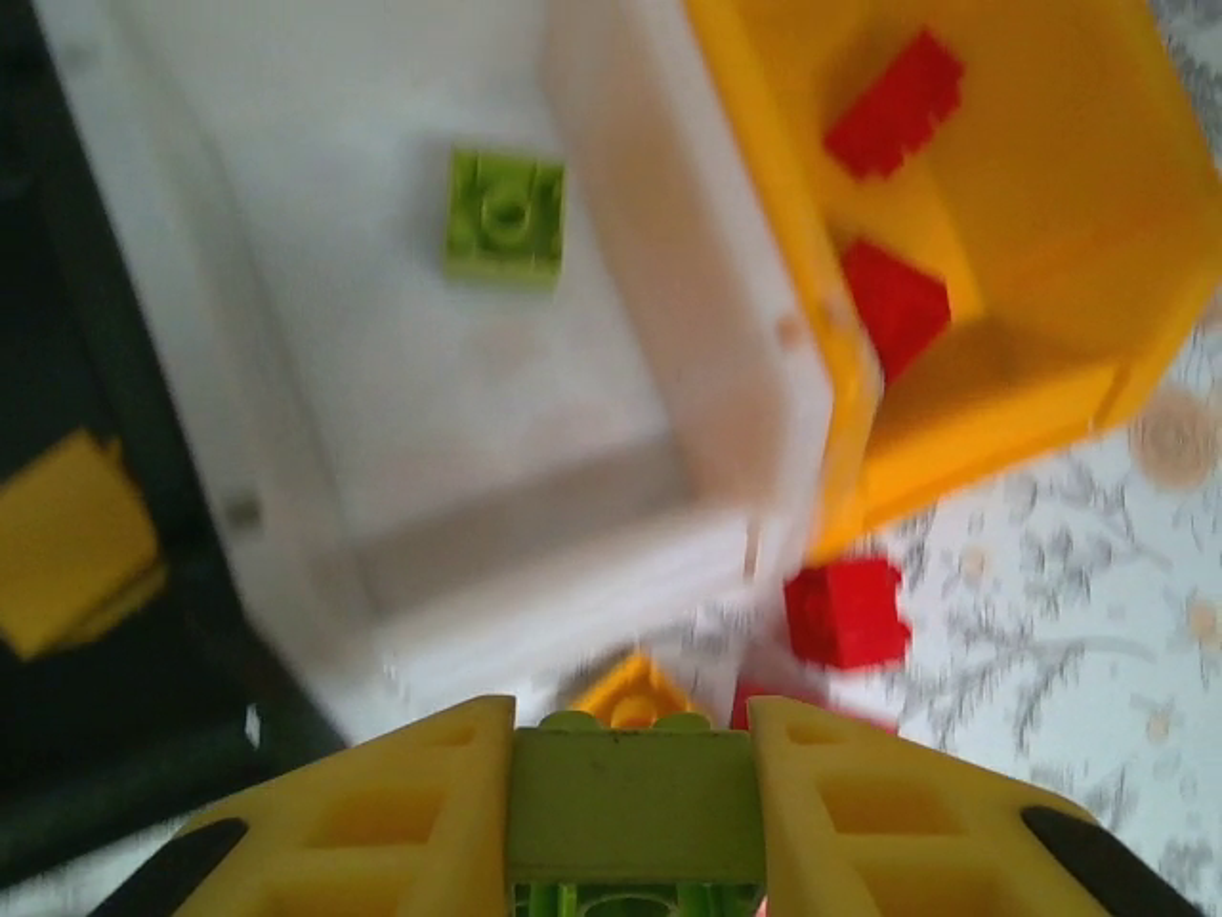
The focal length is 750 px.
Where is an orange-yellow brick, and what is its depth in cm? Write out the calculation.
Pixel: (73, 545)
Edges: (27, 465), (100, 635)
Apparent span = √((100 - 27)² + (635 - 465)²) = 185 px
Physical span ≈ 4.4 cm
Depth = focal length × physical span / apparent span = 750 × 4.4 / 185 = 17.8 cm
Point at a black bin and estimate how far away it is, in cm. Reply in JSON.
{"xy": [136, 765], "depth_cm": 15.2}
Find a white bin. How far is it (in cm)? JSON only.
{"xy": [642, 247], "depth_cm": 20.1}
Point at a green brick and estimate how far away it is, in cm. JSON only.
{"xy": [631, 812], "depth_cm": 8.0}
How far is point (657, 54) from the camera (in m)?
0.158
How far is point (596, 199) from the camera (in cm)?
22.2
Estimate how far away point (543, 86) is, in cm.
22.6
